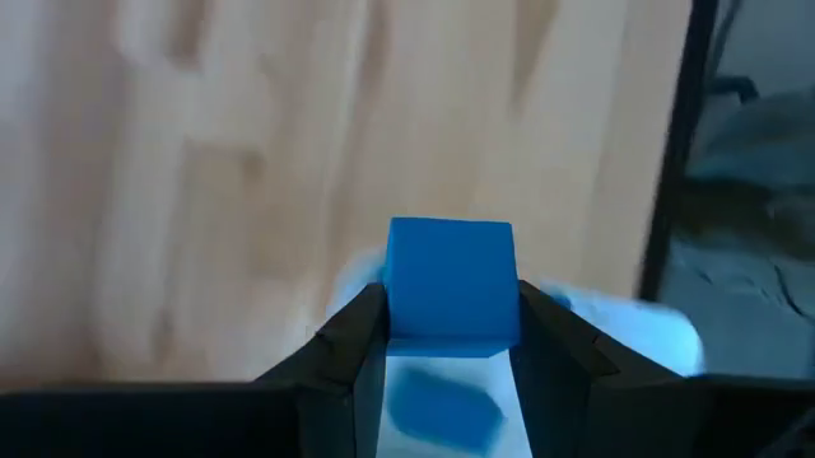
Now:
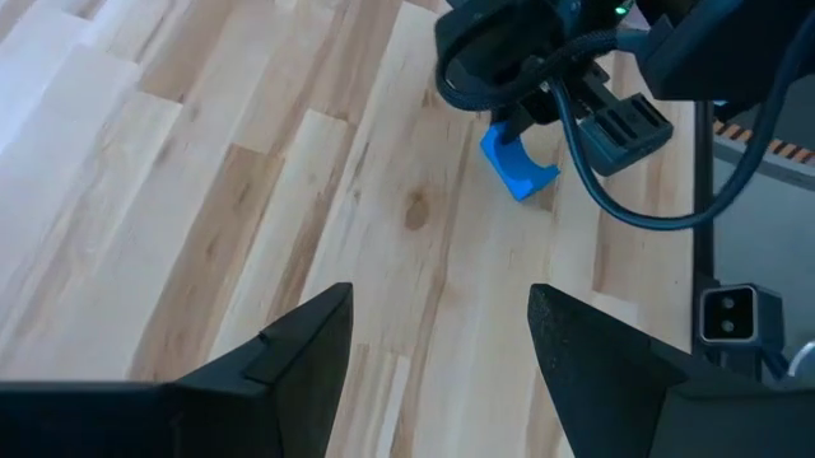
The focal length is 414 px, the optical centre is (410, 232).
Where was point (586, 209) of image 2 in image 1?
out of view
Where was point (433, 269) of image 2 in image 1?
out of view
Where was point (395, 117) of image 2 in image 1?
out of view
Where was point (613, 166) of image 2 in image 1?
moved
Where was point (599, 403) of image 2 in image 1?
on the gripper
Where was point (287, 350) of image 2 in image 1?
on the gripper
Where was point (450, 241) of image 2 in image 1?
out of view
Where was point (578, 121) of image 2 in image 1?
moved
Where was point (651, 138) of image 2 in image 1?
moved
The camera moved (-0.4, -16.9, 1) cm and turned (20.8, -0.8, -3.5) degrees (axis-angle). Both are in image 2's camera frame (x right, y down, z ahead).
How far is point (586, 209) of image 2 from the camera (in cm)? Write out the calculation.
Same point in image 1: out of view, so can't triangulate
Depth: about 35.5 cm
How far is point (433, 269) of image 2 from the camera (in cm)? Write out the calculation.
Same point in image 1: out of view, so can't triangulate
Depth: about 31.4 cm
